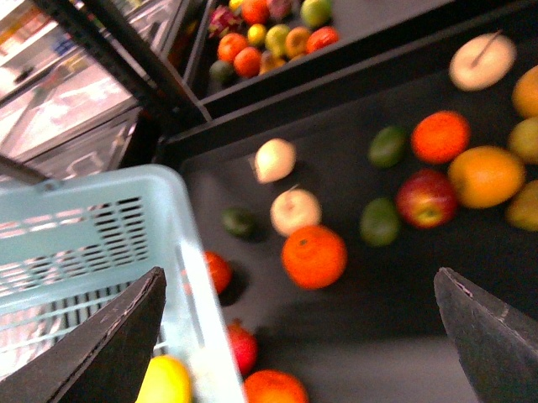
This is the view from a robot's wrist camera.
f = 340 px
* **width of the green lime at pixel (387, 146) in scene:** 5.8 cm
